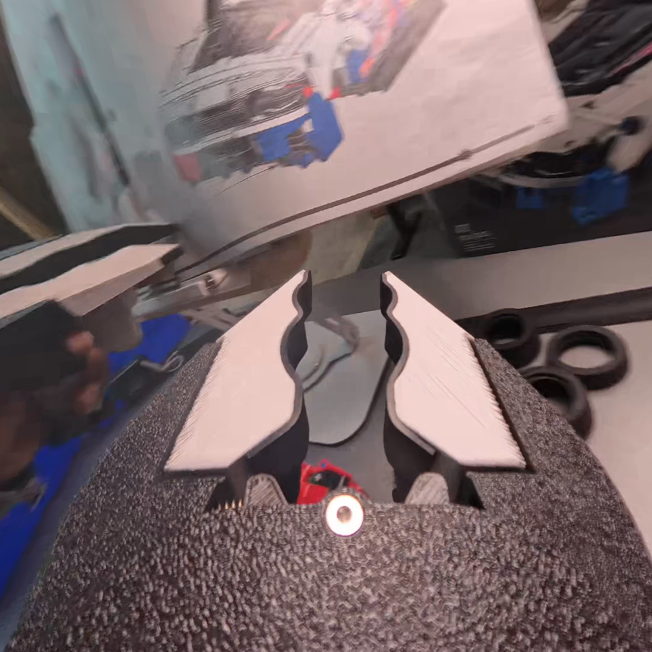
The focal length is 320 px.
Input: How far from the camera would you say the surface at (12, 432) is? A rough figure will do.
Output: 21 centimeters
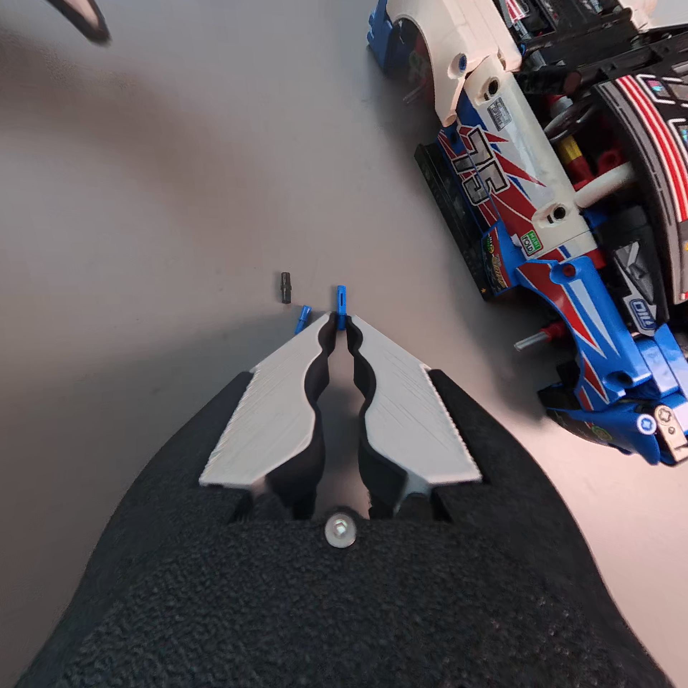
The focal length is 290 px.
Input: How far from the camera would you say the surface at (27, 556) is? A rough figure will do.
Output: 13 centimeters
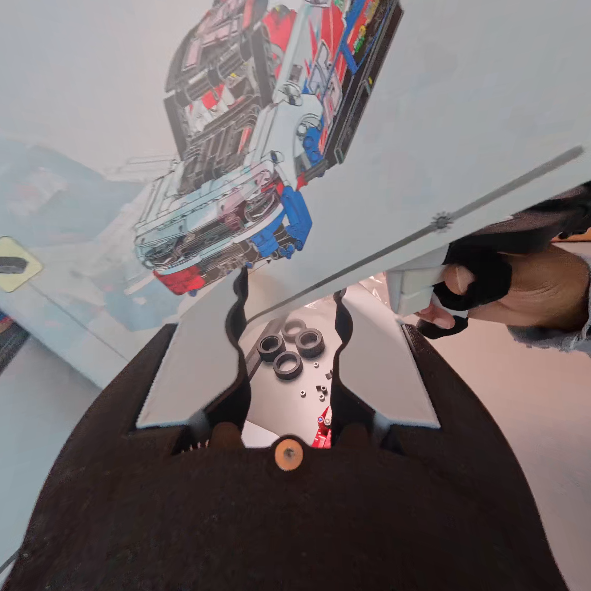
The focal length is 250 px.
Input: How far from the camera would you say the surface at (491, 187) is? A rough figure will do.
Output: 8 centimeters
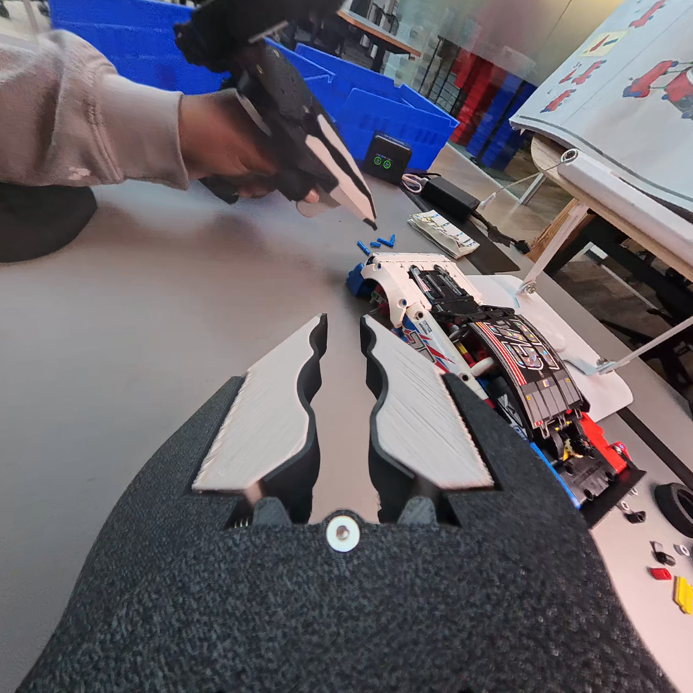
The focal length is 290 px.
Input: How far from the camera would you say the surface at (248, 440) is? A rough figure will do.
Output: 7 centimeters
